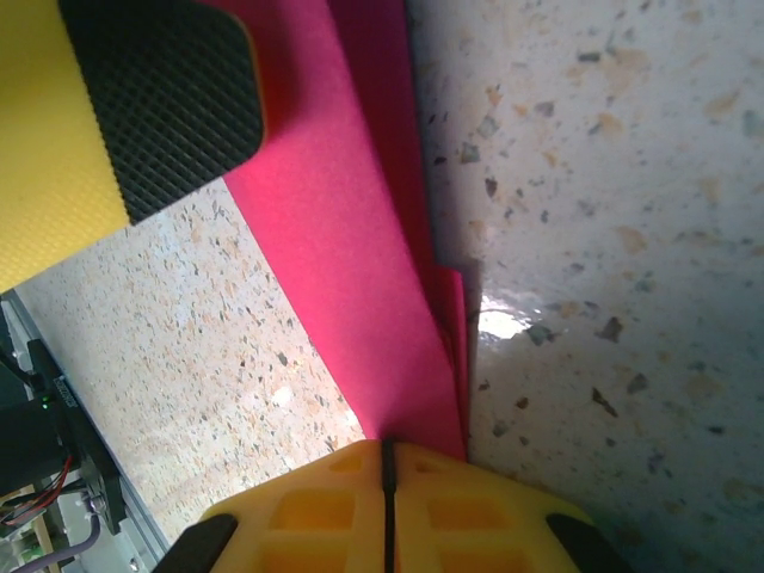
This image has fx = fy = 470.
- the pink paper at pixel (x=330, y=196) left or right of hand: Left.
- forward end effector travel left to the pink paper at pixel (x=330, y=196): 0.006 metres.
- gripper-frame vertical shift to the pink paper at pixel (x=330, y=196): Up: 0.053 metres.
